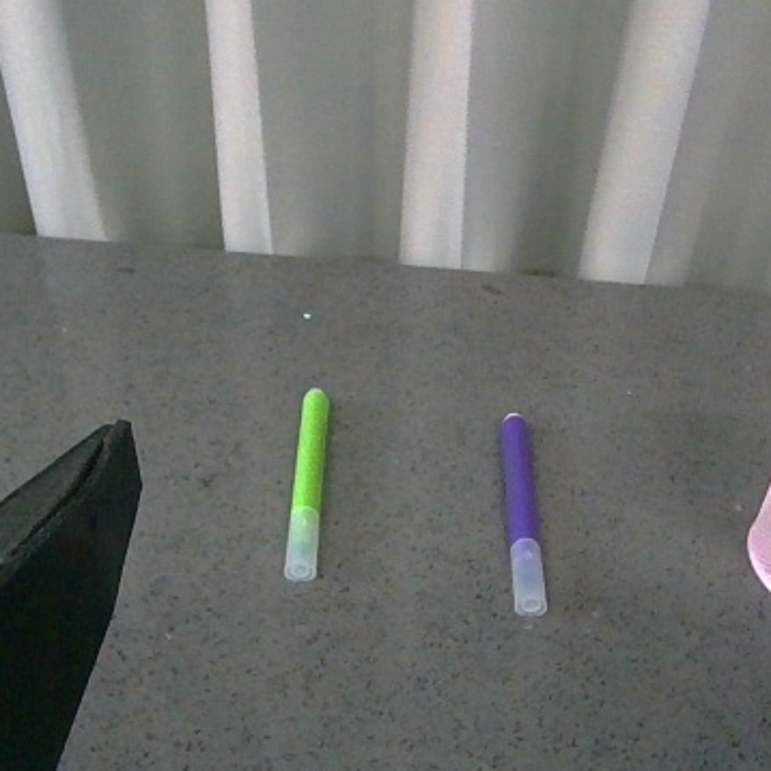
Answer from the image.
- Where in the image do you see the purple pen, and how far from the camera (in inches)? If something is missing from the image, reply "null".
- (524, 511), 18 inches
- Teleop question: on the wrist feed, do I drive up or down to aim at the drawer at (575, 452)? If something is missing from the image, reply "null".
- null
